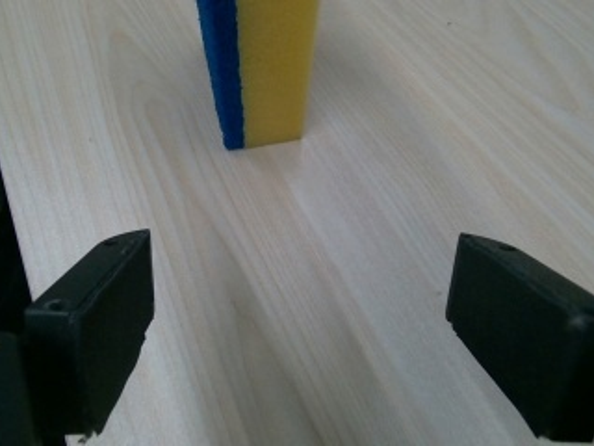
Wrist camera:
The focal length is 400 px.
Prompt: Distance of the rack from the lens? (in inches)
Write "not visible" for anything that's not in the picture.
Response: not visible

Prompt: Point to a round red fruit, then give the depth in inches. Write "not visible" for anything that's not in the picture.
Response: not visible

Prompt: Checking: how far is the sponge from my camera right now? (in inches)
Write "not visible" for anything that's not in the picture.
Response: roughly 5.7 inches

